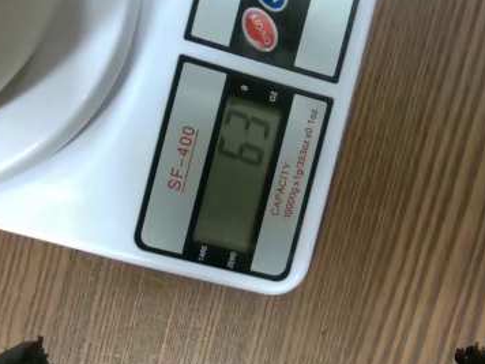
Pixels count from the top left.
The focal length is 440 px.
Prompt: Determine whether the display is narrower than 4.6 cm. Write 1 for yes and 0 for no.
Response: 1

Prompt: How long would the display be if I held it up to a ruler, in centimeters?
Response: 5.1 cm

